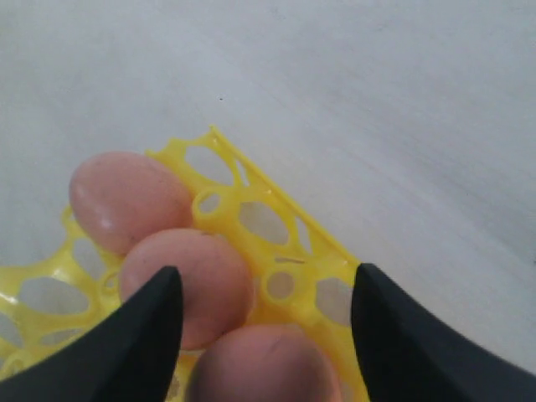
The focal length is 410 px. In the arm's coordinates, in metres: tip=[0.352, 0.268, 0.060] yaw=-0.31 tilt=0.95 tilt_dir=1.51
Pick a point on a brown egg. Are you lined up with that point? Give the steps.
Brown egg: at (127, 197)
Going straight down, the gripper lands at: (301, 328)
Error right in the image ≈ -0.060 m
Error up in the image ≈ 0.045 m
Image right, in the arm's axes = (cos(yaw), sin(yaw)) = (cos(-0.31), sin(-0.31)) = (0.952, -0.305)
Image up, in the arm's axes = (-sin(yaw), cos(yaw)) = (0.305, 0.952)
Move = error right × image right + error up × image up = -0.060 × (0.952, -0.305) + 0.045 × (0.305, 0.952) = (-0.043, 0.061) m
Goal = tip + move = (0.352, 0.268) + (-0.043, 0.061) = (0.309, 0.329) m
Distance to move = √((-0.043)² + 0.061²) = 0.075 m
Lined up (within 0.02 m)? 0.075 ≥ 0.02, so no
